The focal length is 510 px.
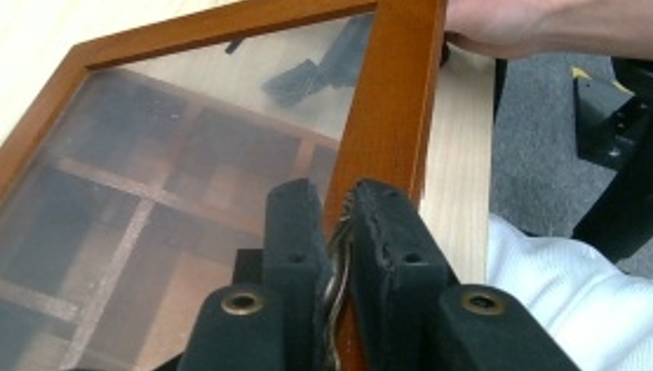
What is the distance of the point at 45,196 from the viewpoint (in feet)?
0.724

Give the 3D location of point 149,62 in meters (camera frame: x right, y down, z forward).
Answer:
(-0.092, -0.064, 0.259)

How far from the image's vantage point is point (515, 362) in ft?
0.207

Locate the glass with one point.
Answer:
(160, 191)

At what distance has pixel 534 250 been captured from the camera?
0.394m

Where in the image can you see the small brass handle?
(332,285)

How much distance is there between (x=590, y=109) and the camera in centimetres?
144.5

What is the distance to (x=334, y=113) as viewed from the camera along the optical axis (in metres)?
0.193

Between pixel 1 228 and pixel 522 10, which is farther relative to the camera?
pixel 522 10

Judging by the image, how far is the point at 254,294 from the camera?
0.239 ft

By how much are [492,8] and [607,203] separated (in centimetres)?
28.8

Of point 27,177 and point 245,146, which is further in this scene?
point 27,177

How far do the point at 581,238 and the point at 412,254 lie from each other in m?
0.545

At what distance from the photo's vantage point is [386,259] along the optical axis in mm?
82

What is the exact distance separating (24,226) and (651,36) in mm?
380

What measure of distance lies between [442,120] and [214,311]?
339mm

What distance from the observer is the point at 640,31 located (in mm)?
342

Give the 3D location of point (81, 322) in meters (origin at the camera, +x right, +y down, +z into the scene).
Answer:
(-0.091, 0.051, 0.181)

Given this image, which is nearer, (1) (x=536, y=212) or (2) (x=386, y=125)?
(2) (x=386, y=125)
